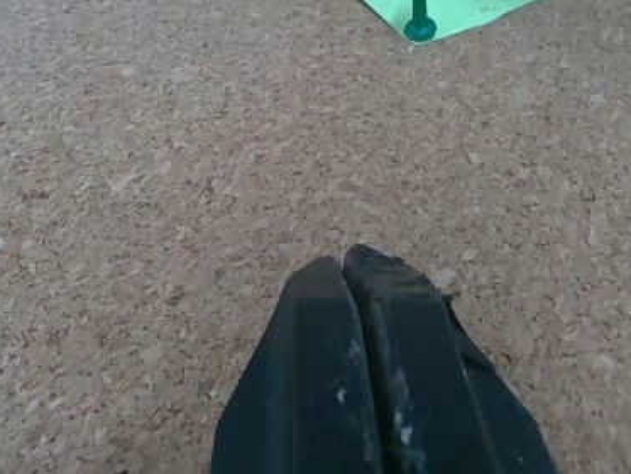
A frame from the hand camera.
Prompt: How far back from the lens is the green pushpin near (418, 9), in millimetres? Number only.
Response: 153

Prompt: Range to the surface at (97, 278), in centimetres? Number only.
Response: 10.9

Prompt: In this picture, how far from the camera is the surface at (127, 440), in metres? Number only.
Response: 0.091

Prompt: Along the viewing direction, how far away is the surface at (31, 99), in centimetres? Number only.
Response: 14.0

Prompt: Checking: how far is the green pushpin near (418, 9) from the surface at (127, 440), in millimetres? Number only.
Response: 113

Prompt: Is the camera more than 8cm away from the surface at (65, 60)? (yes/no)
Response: yes

